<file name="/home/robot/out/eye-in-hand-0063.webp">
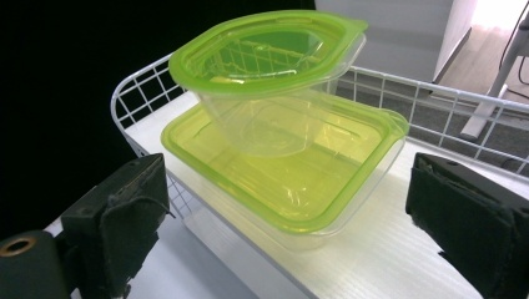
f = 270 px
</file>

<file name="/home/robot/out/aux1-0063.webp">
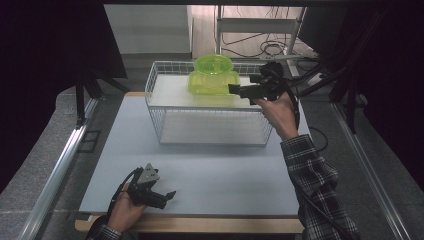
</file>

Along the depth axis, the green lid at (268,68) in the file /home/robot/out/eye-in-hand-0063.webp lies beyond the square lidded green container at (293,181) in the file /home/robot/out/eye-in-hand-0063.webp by 3.5 centimeters.
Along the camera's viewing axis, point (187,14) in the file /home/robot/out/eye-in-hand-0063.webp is 119.9 centimeters out.
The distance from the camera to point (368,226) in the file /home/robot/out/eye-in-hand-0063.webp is 17.9 centimeters.
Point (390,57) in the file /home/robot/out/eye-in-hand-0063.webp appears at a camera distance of 160.7 centimeters.
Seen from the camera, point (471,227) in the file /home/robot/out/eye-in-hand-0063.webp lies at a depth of 6.9 centimeters.
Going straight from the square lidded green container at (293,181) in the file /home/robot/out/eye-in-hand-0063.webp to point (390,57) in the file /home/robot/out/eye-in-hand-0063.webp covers 171.6 centimeters.
